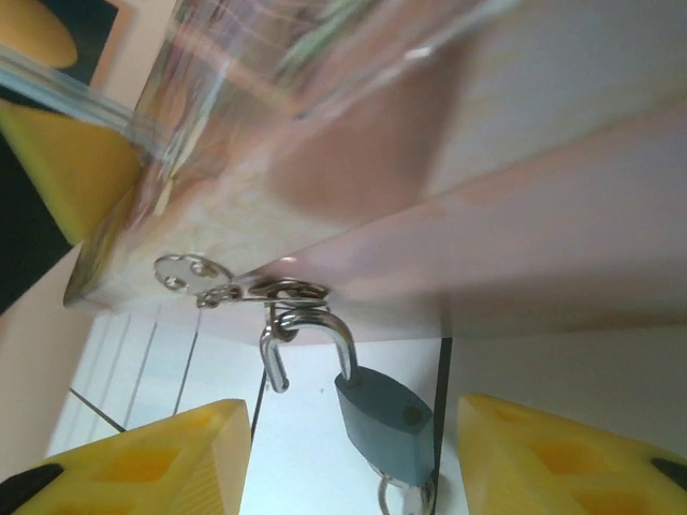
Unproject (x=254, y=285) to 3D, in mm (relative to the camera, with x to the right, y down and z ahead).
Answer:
(-20, 6, 98)

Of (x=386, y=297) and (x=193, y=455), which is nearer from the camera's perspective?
(x=193, y=455)

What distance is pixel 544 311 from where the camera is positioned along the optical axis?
3.48 inches

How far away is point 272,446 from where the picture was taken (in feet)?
0.567

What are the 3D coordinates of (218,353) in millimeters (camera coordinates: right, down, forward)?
(-71, 52, 240)

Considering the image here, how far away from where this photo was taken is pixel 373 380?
109 mm

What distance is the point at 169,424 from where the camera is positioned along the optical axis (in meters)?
0.077

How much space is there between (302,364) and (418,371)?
0.205ft

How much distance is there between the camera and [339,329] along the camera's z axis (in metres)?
0.100

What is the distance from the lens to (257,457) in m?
0.178

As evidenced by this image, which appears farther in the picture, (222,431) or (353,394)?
(353,394)

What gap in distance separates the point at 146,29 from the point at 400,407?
591 mm

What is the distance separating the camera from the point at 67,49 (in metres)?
0.587

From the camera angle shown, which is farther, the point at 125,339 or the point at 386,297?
the point at 125,339

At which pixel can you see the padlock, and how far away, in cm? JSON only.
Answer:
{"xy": [383, 413], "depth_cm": 9.8}

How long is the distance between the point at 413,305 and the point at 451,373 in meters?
0.032

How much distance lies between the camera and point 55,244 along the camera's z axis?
0.333 ft

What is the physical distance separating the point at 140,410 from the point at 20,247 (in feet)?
0.855
